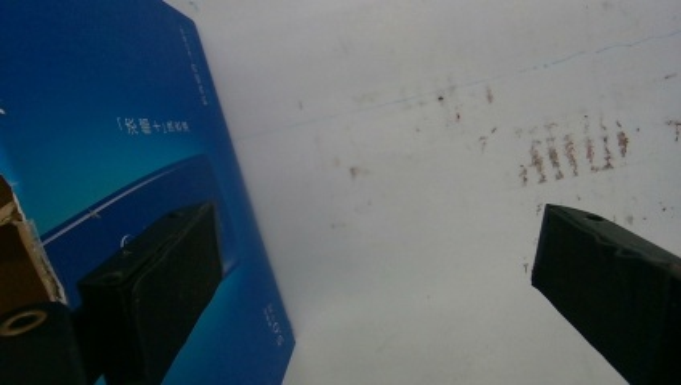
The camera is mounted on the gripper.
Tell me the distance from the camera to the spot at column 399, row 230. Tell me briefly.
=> Maybe 253 millimetres.
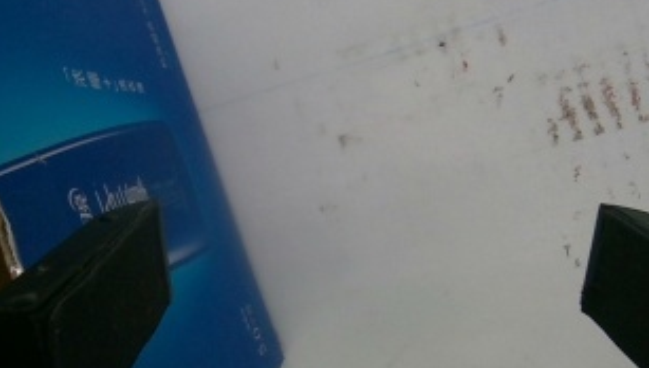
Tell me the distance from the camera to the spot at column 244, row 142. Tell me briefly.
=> Maybe 276 millimetres.
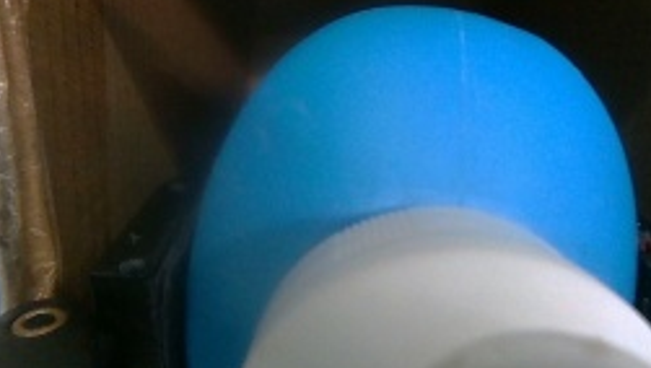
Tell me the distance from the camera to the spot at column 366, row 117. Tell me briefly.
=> Maybe 72 millimetres.
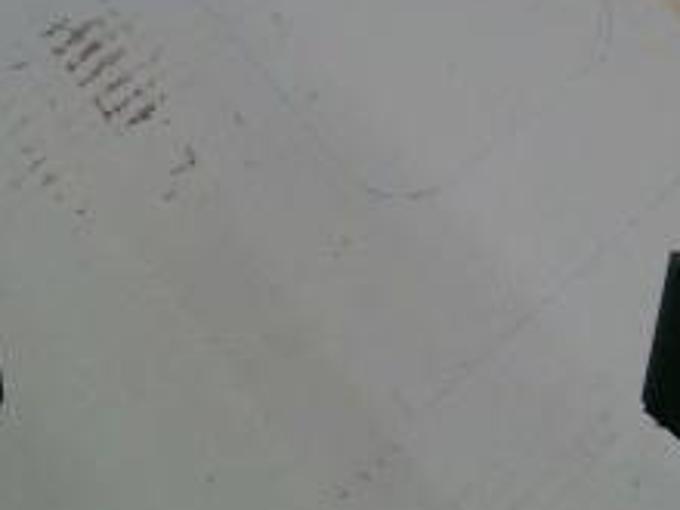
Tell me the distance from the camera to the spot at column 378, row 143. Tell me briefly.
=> Maybe 336 millimetres.
